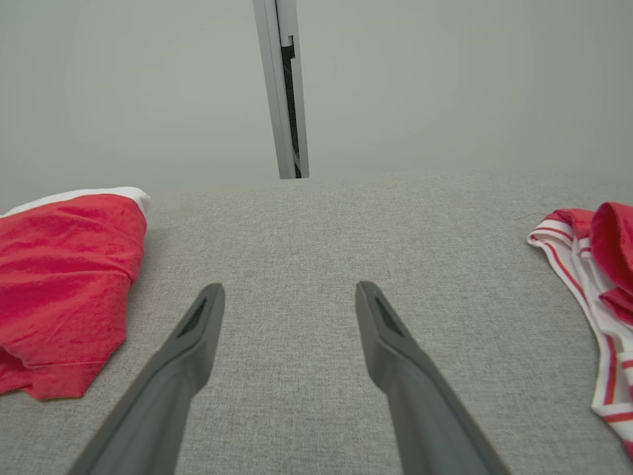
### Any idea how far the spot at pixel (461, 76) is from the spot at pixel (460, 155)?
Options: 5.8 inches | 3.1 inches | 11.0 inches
5.8 inches

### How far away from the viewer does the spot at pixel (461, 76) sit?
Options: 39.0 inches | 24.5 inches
24.5 inches

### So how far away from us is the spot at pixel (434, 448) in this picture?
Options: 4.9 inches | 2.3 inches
2.3 inches

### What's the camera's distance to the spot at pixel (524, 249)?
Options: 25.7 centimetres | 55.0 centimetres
25.7 centimetres

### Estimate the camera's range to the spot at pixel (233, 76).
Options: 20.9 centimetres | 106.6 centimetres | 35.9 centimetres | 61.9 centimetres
61.9 centimetres

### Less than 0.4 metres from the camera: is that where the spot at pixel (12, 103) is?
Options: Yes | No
No

